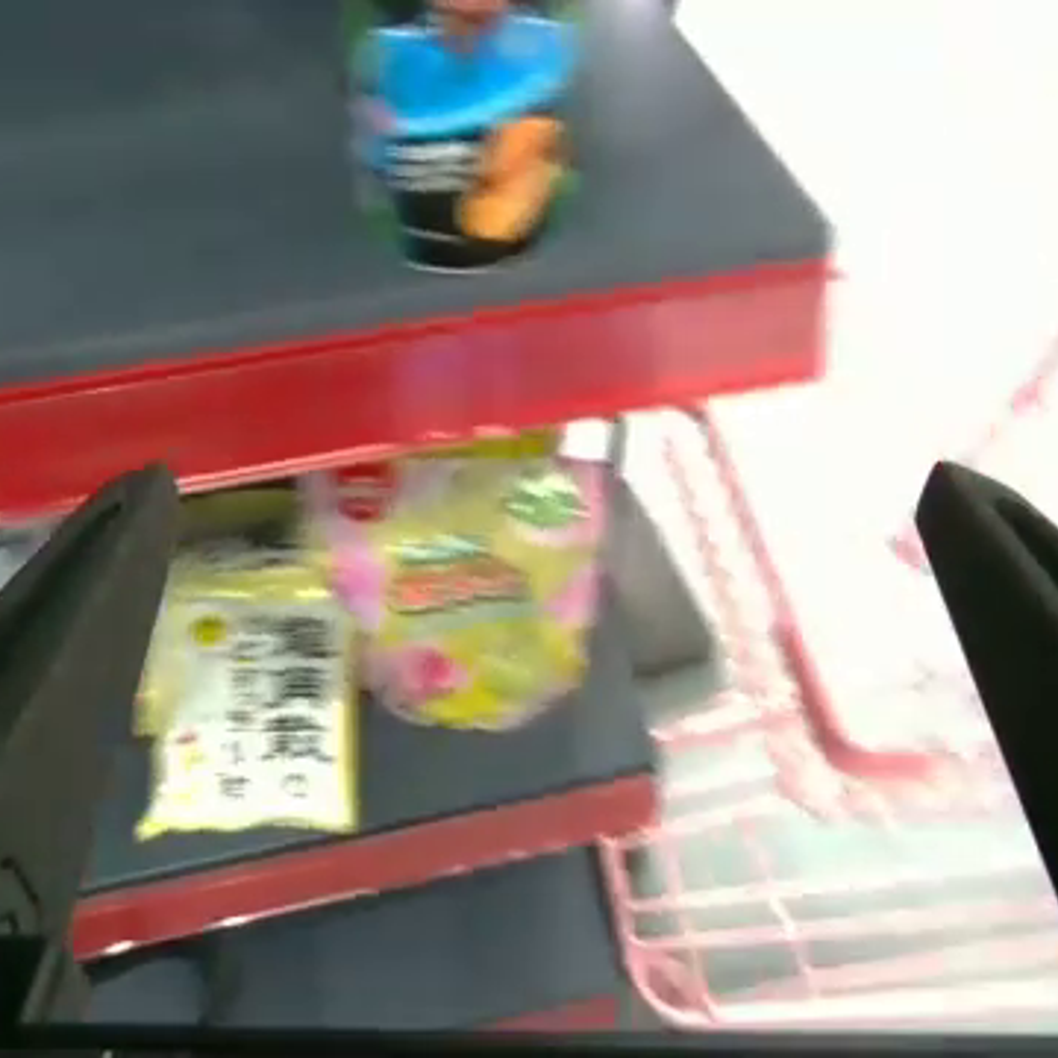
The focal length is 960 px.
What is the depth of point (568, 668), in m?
0.680
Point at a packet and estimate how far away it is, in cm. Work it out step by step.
Position in the image: (456, 533)
Edges: (339, 592), (595, 592)
Apparent span = 595 − 339 = 256 px
Physical span ≈ 15.5 cm
Distance = focal length × physical span / apparent span = 960 × 15.5 / 256 = 58.1 cm
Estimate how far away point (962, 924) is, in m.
0.967
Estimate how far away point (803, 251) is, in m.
0.304
